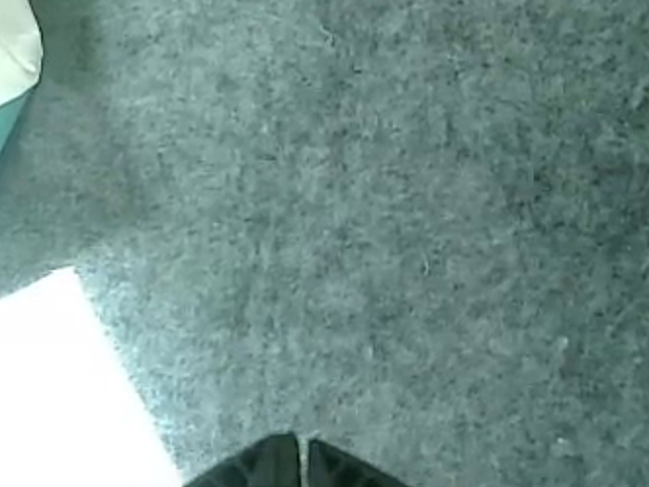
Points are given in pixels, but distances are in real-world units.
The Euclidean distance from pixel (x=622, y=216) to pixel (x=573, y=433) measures 63 mm.
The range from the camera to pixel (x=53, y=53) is 258 mm.
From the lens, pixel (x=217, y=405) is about 253 mm away.
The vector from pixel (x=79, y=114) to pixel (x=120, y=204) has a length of 28 mm.
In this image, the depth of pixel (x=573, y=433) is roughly 245 mm.
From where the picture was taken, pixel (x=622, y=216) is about 245 mm away.
